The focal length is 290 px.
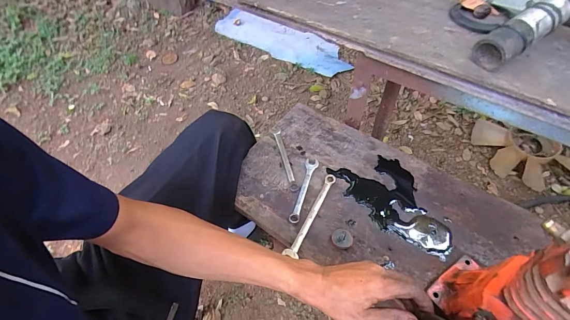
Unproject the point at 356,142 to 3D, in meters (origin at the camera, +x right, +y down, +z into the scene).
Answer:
(0.148, -0.037, 0.607)

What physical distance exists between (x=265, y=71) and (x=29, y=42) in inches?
46.10

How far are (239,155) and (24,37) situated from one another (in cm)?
166.0

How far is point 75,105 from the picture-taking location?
1253mm

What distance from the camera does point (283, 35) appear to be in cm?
156.5

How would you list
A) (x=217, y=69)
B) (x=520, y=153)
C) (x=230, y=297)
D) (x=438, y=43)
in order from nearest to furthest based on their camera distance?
(x=438, y=43) → (x=230, y=297) → (x=520, y=153) → (x=217, y=69)

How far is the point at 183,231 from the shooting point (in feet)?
1.179

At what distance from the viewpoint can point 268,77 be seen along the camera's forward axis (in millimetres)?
1459

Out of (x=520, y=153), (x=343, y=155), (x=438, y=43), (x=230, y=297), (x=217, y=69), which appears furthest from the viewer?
(x=217, y=69)

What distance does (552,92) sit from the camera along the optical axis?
1.316 feet

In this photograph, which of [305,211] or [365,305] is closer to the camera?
[365,305]

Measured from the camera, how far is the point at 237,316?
80.3cm

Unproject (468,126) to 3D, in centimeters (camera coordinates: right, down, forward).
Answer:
(76.5, -14.1, 121.4)

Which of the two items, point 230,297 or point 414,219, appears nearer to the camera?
point 414,219

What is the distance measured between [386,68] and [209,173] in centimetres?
35.2

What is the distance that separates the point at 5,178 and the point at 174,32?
154.7 centimetres

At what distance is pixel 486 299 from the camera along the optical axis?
0.325 meters

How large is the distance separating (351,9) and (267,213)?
42.0cm

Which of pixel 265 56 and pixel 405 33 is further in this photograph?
pixel 265 56

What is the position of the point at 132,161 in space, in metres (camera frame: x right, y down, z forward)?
(-0.590, 0.007, 1.127)

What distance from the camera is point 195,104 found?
1292mm

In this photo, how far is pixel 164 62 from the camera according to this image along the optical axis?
148.9cm

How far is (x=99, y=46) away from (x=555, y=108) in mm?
1790
